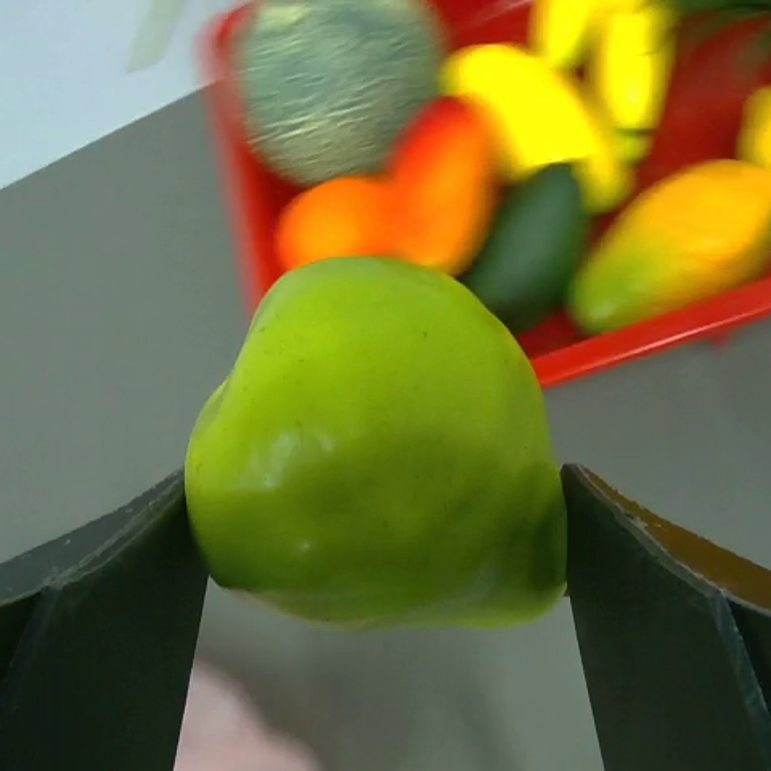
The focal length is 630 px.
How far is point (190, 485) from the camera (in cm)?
11.2
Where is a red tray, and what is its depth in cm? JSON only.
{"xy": [713, 81], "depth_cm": 35.1}
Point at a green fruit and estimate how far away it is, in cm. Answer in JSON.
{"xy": [373, 485], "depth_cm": 10.1}
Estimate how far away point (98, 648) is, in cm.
8.5
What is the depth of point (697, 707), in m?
0.081
